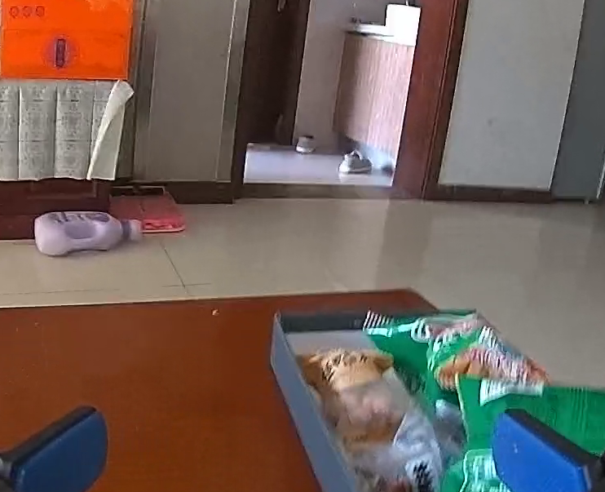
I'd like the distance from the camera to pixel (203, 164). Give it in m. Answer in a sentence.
The depth is 2.38 m.

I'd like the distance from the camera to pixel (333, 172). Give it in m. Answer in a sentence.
The depth is 3.25 m.

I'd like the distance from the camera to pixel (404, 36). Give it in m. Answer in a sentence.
The depth is 3.24 m.

